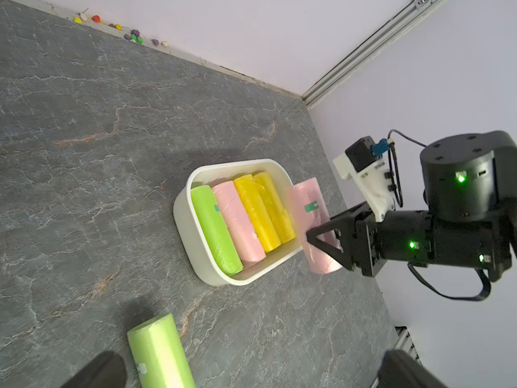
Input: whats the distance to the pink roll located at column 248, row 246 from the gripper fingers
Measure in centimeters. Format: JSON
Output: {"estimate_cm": 31.3}
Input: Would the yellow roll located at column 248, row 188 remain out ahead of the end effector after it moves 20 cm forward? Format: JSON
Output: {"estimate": true}
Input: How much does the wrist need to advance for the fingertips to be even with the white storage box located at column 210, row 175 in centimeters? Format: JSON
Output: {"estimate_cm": 31.3}
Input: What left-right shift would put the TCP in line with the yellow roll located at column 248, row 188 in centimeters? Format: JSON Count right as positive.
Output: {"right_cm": 0.3}
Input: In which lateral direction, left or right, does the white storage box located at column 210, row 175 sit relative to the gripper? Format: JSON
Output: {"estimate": "left"}
